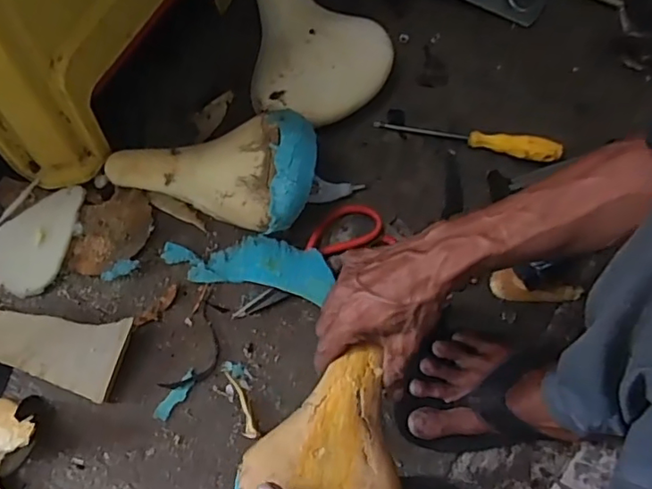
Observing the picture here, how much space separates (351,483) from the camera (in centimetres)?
44.1

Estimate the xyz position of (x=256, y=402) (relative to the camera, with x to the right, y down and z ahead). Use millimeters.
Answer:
(-76, 175, 604)

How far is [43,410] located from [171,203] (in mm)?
270

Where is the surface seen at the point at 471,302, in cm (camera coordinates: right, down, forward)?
(16.8, 7.0, 67.5)

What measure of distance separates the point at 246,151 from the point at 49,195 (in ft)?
0.788

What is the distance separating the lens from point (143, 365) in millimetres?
600

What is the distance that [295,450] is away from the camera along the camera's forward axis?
17.86 inches

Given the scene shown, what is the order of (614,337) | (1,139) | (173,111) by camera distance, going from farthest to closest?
(173,111)
(1,139)
(614,337)

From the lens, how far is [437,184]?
70.3 cm

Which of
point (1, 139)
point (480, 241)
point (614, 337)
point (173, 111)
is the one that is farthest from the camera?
point (173, 111)

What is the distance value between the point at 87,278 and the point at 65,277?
0.083 ft

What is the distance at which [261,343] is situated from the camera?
0.625m

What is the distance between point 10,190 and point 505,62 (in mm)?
630

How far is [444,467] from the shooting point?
0.616 metres

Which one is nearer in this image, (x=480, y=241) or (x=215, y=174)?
(x=480, y=241)

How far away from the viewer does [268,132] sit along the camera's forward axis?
60.3 cm

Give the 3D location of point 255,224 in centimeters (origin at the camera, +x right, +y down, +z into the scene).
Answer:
(-7.7, -2.1, 60.7)

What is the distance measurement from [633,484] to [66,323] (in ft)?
1.812

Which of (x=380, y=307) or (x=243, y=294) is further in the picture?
(x=243, y=294)

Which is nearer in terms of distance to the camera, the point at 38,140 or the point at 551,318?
the point at 38,140

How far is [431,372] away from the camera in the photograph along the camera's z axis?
24.42 inches

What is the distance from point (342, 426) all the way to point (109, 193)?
38.9cm

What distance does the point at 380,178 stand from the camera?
0.698 metres
